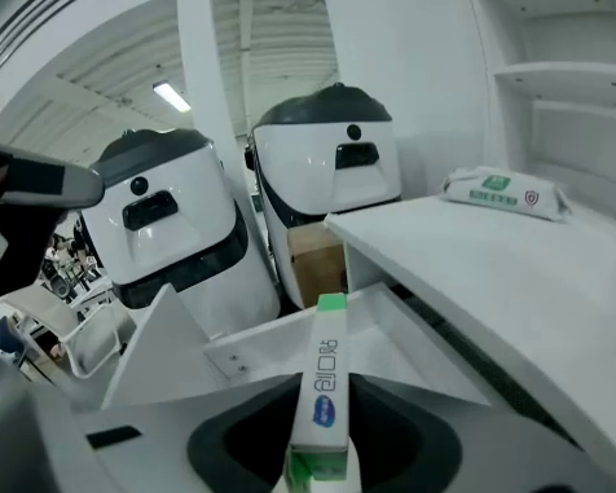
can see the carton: true
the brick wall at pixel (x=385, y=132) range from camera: not in the image
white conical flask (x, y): not found
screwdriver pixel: can't see any screwdriver
